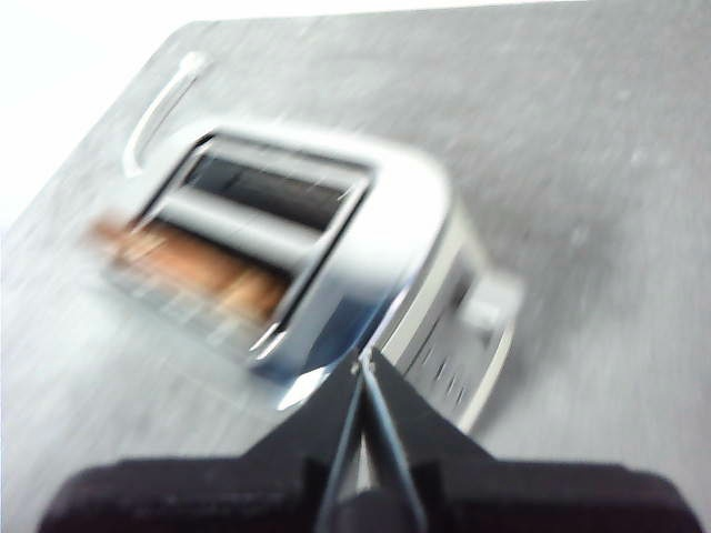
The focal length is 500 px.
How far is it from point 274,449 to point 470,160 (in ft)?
1.426

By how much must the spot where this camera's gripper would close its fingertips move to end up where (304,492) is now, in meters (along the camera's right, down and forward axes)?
(-0.008, -0.003, -0.066)

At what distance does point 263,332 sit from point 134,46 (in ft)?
2.805

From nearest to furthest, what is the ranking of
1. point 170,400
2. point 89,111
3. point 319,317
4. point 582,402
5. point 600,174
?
point 319,317 → point 582,402 → point 600,174 → point 170,400 → point 89,111

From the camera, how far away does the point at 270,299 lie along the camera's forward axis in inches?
9.67

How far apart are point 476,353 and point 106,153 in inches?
29.13

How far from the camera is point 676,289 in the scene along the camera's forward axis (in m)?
0.343

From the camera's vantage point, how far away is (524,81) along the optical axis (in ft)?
1.640

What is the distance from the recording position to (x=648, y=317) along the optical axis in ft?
1.120

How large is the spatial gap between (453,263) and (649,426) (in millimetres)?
183

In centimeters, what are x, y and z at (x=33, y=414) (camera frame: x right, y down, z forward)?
(-36.7, 16.7, 55.7)

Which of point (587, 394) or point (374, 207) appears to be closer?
point (374, 207)

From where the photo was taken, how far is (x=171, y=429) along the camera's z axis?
466 mm

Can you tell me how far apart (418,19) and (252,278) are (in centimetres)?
50.7

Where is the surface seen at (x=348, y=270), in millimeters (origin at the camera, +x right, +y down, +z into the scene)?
(-8, 3, 234)

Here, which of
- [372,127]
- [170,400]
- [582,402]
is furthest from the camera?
[372,127]

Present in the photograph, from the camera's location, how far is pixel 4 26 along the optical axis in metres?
0.747

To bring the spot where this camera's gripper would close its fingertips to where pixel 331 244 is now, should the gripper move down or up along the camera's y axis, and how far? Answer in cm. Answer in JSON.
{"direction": "up", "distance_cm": 3.9}

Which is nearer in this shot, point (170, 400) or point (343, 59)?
point (170, 400)

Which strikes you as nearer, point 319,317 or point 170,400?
point 319,317

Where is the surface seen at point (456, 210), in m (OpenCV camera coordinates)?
(0.043, -0.026, 0.235)

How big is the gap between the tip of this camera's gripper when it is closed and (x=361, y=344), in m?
0.091

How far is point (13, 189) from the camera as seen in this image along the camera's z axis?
80.9 cm

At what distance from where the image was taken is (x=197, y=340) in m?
0.257

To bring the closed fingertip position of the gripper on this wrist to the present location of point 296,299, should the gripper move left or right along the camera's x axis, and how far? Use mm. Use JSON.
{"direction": "left", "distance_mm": 34}

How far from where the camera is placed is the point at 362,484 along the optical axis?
0.698 feet

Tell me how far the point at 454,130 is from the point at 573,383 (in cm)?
27.9
